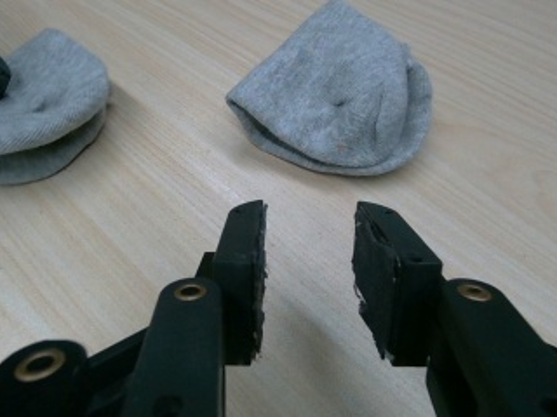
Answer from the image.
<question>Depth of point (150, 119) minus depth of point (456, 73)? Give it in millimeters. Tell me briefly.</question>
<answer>Estimated -29 millimetres.</answer>
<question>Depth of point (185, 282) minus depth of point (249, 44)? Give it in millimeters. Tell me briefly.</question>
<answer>Estimated -144 millimetres.</answer>
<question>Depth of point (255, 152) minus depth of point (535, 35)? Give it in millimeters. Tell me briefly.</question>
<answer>Estimated -64 millimetres.</answer>
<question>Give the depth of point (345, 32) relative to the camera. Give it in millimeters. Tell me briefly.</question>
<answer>170 millimetres from the camera.</answer>
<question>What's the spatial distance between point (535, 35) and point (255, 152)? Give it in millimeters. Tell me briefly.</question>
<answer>Around 199 millimetres, point to point.</answer>
